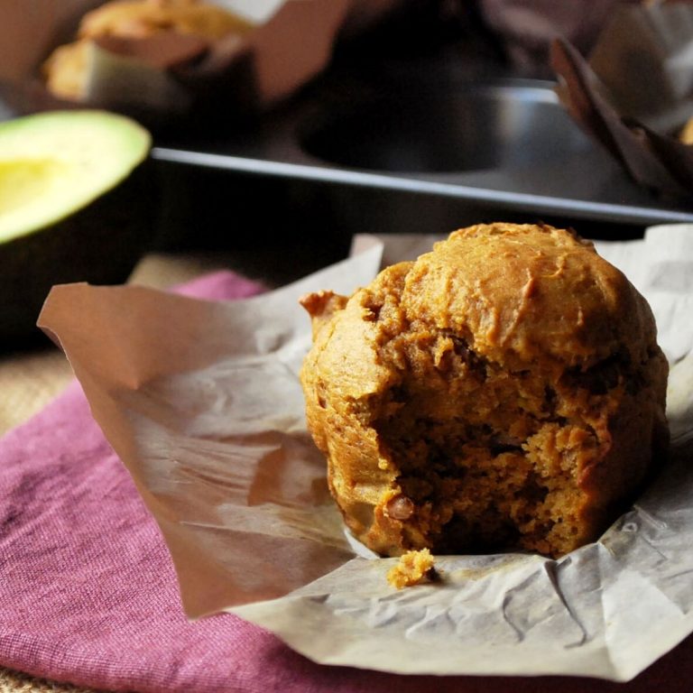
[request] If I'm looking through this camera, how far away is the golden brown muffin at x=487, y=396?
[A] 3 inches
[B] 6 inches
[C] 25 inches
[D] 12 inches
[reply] [D]
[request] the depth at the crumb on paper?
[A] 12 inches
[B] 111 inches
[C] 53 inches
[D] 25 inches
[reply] [A]
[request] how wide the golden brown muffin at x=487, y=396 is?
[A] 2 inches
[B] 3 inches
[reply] [B]
